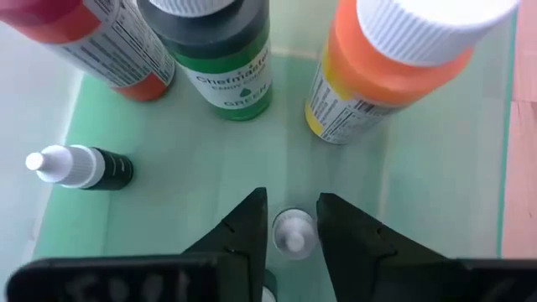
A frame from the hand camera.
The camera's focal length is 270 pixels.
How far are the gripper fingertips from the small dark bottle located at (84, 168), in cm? 8.4 cm.
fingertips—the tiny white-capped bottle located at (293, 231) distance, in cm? 1.9 cm.
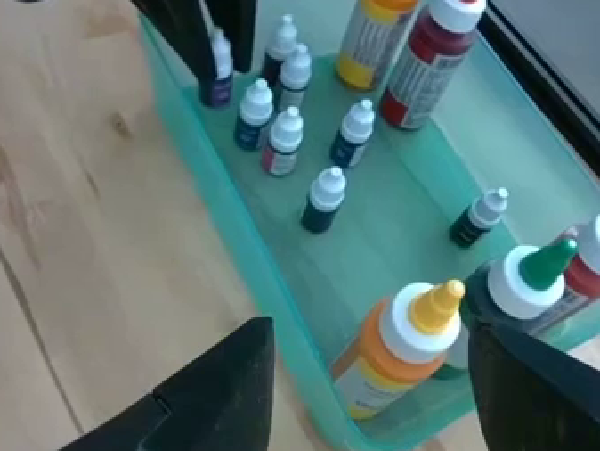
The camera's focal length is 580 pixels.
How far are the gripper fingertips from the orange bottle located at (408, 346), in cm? 9.4 cm.
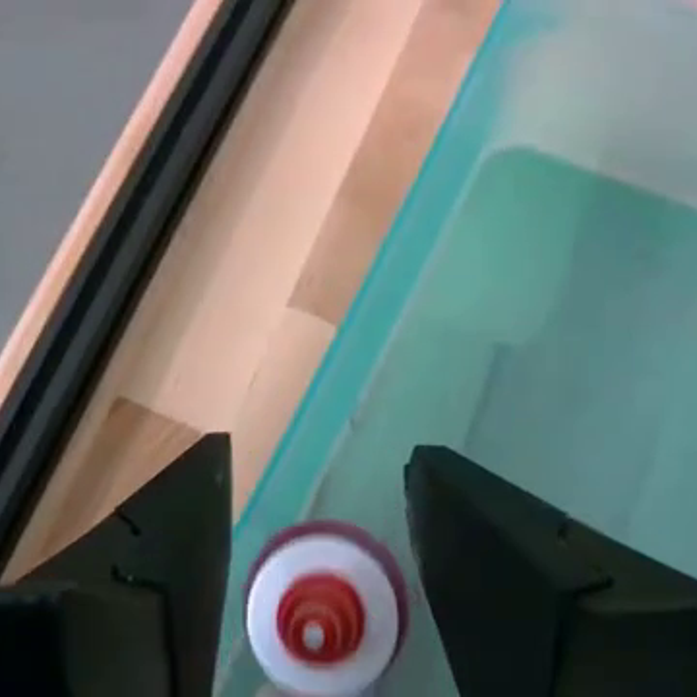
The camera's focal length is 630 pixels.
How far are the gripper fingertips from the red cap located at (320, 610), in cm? 2.5 cm.
